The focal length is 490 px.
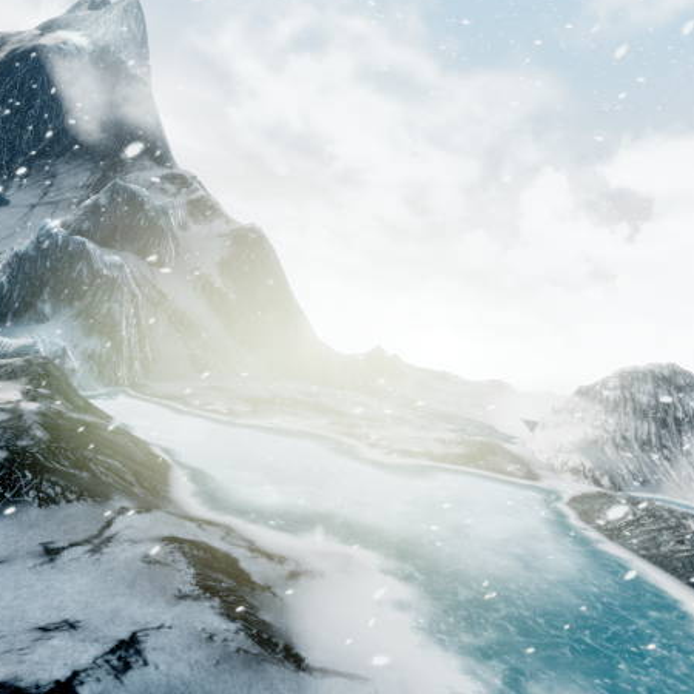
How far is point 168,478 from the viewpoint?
9.62 metres

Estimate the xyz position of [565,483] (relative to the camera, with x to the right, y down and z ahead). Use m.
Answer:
(7.34, 4.57, 16.08)

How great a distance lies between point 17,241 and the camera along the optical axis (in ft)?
96.5

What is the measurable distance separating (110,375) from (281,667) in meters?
17.3

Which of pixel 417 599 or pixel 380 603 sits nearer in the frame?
pixel 380 603

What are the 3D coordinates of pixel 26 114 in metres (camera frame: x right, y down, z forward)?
(-23.98, -17.54, 38.91)

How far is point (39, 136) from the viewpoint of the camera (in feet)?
128

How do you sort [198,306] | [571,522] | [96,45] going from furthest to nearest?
[96,45], [198,306], [571,522]

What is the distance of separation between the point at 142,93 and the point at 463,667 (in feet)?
170

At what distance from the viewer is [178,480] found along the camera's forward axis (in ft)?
32.0

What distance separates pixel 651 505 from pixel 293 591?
9290 millimetres

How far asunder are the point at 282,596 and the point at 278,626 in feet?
2.19

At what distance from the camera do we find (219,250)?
1348 inches

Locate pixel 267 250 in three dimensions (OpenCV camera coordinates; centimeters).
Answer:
(-555, -691, 3578)

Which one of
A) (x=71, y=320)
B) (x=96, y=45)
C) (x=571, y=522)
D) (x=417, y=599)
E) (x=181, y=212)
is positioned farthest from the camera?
(x=96, y=45)

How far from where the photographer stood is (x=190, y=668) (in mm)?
4192

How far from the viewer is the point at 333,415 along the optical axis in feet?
70.0

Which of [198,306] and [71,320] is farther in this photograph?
[198,306]

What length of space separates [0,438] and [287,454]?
7904 mm

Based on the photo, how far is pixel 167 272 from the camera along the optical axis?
30.0 meters

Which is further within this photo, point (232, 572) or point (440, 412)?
point (440, 412)

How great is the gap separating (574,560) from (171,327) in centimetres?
2214

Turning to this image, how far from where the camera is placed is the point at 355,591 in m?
6.52
